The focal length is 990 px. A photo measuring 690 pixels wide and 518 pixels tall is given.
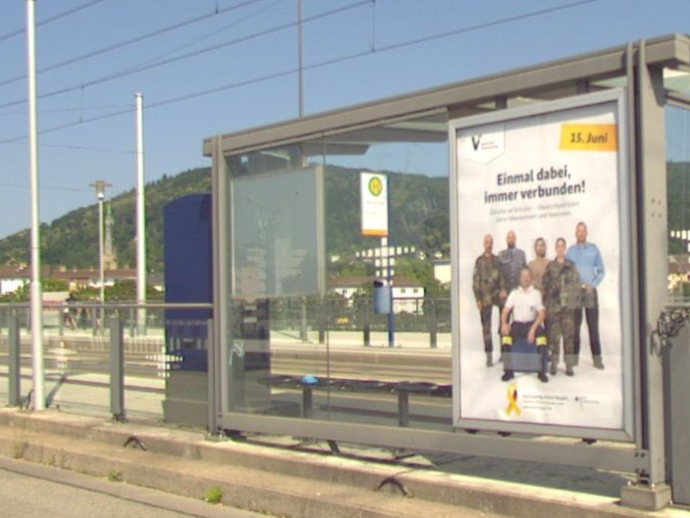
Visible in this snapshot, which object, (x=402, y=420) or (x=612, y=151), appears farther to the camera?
(x=402, y=420)

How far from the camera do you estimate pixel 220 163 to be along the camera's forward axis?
25.5 ft

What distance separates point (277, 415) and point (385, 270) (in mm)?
2099

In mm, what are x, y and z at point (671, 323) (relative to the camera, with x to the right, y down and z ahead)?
(1639, 311, 4809)

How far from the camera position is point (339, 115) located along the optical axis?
674 centimetres

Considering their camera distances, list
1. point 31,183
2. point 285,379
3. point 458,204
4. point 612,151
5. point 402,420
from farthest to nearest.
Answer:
point 31,183 → point 402,420 → point 285,379 → point 458,204 → point 612,151

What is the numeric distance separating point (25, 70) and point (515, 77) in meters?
5.97

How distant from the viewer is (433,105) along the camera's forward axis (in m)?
6.08

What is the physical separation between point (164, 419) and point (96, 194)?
2194cm

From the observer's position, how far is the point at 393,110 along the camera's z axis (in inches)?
250

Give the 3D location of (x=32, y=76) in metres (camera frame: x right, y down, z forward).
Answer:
(-3.01, -1.72, 10.08)

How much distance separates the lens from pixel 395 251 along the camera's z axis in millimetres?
6374

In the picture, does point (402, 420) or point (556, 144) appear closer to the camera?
point (556, 144)

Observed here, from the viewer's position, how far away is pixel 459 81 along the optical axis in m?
5.99

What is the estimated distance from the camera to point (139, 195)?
137 ft

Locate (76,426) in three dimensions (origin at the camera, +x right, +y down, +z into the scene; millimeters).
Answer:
(-2343, 1438, 9057)

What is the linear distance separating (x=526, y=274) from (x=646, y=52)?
4.48 ft

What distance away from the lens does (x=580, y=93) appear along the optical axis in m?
5.33

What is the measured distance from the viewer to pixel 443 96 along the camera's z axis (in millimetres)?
6026

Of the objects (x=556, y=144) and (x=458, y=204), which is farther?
(x=458, y=204)

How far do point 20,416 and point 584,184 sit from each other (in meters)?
6.62

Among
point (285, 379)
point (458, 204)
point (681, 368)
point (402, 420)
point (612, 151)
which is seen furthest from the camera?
point (402, 420)

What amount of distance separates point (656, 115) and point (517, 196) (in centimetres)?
95
